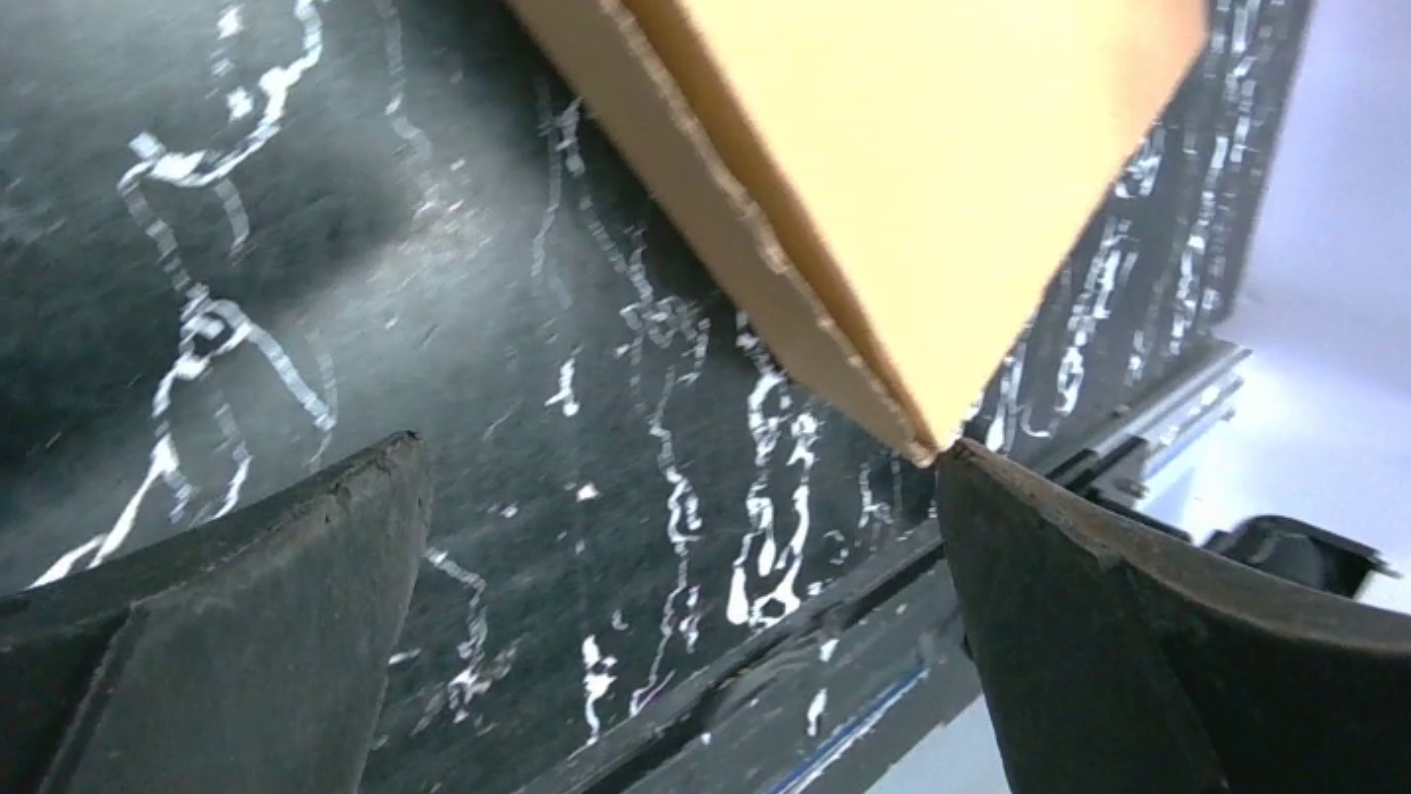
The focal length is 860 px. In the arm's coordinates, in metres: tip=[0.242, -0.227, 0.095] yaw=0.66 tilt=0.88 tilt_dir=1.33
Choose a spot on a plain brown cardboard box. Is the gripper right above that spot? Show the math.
Plain brown cardboard box: at (869, 50)
Where the gripper would land: (454, 336)
Offset right in the picture ≈ 0.066 m
Offset up in the picture ≈ 0.064 m
Picture right, in the arm's axes = (cos(yaw), sin(yaw)) = (cos(0.66), sin(0.66)) = (0.790, 0.613)
Picture up, in the arm's axes = (-sin(yaw), cos(yaw)) = (-0.613, 0.790)
Move = offset right × picture right + offset up × picture up = 0.066 × (0.790, 0.613) + 0.064 × (-0.613, 0.790) = (0.013, 0.091) m
Goal = tip + move = (0.242, -0.227) + (0.013, 0.091) = (0.255, -0.136) m
Length of the move = √(0.013² + 0.091²) = 0.092 m
Lined up (within 0.02 m)? 0.092 ≥ 0.02, so no
